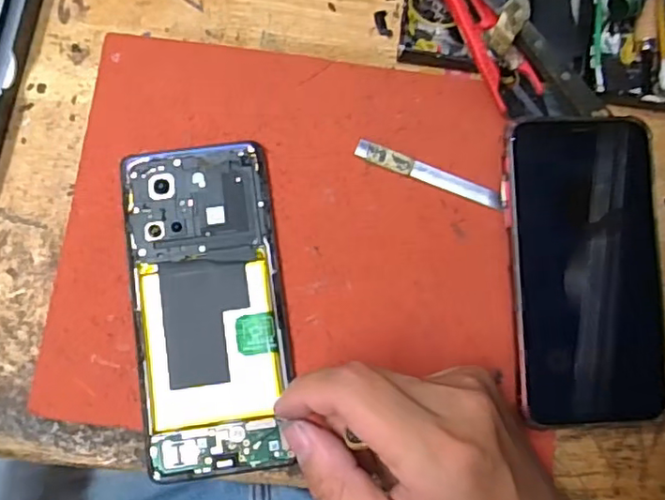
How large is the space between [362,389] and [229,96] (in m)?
0.175

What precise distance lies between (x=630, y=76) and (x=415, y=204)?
5.31 inches

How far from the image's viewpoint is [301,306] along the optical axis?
0.304 m

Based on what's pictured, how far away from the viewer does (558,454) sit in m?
0.301

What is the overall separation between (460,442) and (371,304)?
99mm

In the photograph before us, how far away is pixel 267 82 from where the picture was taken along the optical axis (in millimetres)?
320

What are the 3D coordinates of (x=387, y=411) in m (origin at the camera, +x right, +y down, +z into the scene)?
(0.020, 0.059, 0.223)

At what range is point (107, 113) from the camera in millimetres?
315

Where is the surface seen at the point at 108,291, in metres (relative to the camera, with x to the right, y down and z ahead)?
(-0.113, 0.021, 0.301)

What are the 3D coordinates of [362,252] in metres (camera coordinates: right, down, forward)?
(0.015, 0.001, 0.310)

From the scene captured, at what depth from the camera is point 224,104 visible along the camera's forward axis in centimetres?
31.8

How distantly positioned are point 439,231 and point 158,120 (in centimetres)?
15.7

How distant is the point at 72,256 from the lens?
11.87 inches

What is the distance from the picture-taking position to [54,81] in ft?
1.054

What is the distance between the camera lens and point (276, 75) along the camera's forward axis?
0.320 metres

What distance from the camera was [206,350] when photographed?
0.291 metres

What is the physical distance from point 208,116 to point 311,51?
0.067m

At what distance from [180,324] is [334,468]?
0.341ft
